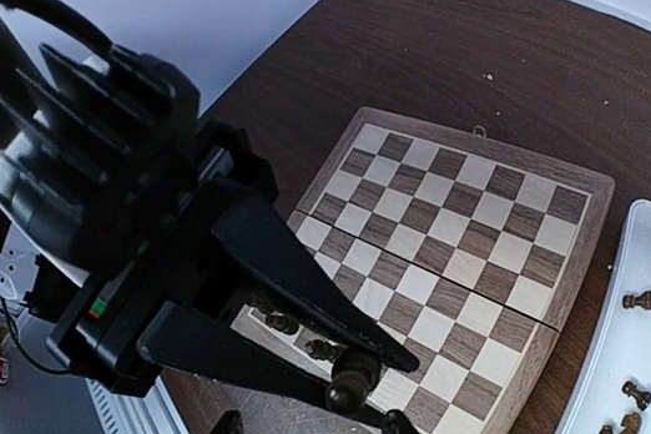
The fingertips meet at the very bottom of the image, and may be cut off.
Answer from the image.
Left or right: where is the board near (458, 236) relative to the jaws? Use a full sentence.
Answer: Relative to my fingers, the board near (458, 236) is on my right.
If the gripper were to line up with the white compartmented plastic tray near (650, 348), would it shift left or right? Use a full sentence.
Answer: To bring the tool in line with the white compartmented plastic tray near (650, 348), nudge it right.
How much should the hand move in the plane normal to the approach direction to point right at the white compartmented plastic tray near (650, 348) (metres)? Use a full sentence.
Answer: The sideways and vertical offset from the gripper's axis to the white compartmented plastic tray near (650, 348) is 0.274 metres right and 0.117 metres down.
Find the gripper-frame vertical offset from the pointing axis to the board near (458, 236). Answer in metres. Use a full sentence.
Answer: The up/down move of the end effector in its own frame that lines it up with the board near (458, 236) is 0.081 metres down.
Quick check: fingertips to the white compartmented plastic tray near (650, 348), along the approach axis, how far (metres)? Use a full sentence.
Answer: To be level with the white compartmented plastic tray near (650, 348), the gripper must still advance 0.118 metres.
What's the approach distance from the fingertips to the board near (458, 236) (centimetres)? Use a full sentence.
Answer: Projected onto the approach axis, the distance from the fingertips to the board near (458, 236) comes to 25.2 centimetres.
